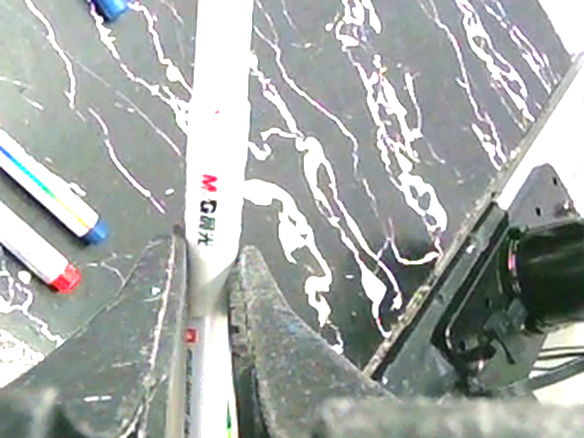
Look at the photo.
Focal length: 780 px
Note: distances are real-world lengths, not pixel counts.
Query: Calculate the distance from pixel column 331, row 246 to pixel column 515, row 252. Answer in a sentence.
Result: distance from pixel column 331, row 246 to pixel column 515, row 252 is roughly 0.149 metres
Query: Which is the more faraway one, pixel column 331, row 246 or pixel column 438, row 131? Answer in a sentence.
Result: Between pixel column 331, row 246 and pixel column 438, row 131, the more distant from the lens is pixel column 438, row 131.
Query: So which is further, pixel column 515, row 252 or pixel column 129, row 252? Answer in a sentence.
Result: Depth comparison of pixel column 515, row 252 and pixel column 129, row 252: the farther is pixel column 515, row 252.
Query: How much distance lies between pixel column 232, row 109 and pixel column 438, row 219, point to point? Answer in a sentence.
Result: The actual distance between pixel column 232, row 109 and pixel column 438, row 219 is close to 0.365 metres.
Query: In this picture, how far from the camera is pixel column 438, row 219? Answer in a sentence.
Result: Seen from the camera, pixel column 438, row 219 lies at a depth of 0.474 metres.
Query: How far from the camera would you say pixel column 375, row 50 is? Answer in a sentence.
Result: Pixel column 375, row 50 lies at roughly 0.470 metres from the camera.
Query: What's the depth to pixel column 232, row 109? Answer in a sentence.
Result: The z-distance from the camera to pixel column 232, row 109 is 0.121 metres.
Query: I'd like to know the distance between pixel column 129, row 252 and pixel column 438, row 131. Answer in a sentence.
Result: A string stretched from pixel column 129, row 252 to pixel column 438, row 131 would measure 0.248 metres.
